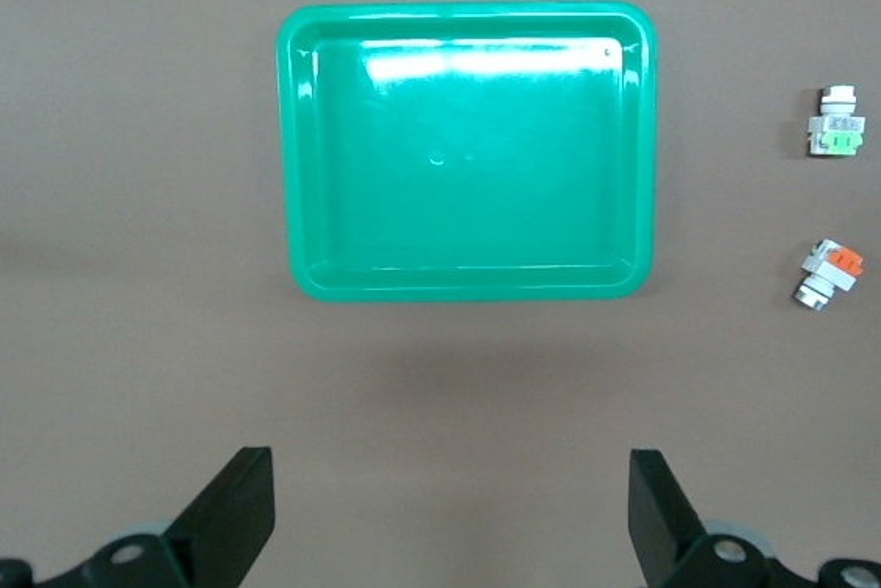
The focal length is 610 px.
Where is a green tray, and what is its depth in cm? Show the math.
Position in the image: (465, 150)
Opposite edges: (281, 151), (654, 151)
Apparent size = 654 - 281 = 373 px
True size ≈ 33.0 cm
Distance from the camera = focal length * true size / apparent size = 610 * 33.0 / 373 = 54.0 cm
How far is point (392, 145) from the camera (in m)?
0.563
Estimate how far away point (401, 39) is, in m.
0.549
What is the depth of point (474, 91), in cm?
55.6
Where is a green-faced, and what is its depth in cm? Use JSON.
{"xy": [838, 127], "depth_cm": 53.7}
